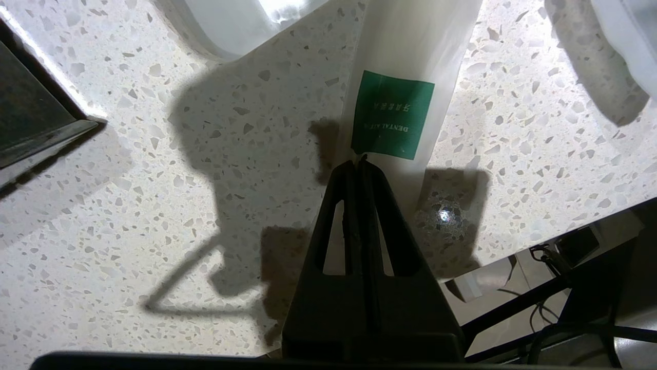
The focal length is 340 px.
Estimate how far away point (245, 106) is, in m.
0.13
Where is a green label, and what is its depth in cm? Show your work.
Pixel: (393, 100)
Opposite edges: (383, 154), (398, 78)
Size in pixels = sqrt((398 - 383)^2 + (154 - 78)^2) = 77 px
True size: about 2.7 cm
Distance = focal length * true size / size in pixels = 340 * 2.7 / 77 = 11.9 cm
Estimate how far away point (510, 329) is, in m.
0.21
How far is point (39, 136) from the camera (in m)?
0.11
